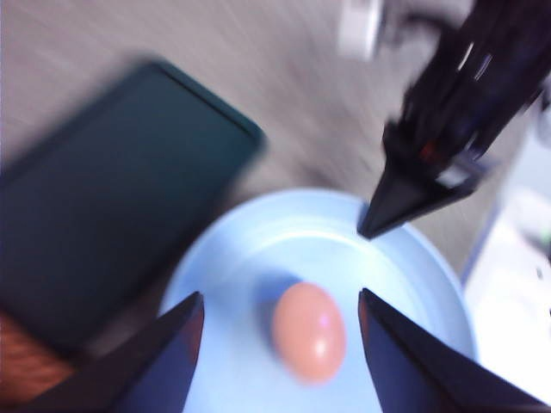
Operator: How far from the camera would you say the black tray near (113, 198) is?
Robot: Somewhere near 0.333 m.
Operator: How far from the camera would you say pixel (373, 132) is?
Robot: Somewhere near 0.414 m.
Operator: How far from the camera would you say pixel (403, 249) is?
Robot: Somewhere near 0.323 m.
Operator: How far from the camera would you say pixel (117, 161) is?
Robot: Somewhere near 0.348 m.
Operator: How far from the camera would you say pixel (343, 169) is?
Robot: Somewhere near 0.389 m.
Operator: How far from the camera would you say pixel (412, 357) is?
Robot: Somewhere near 0.085 m.
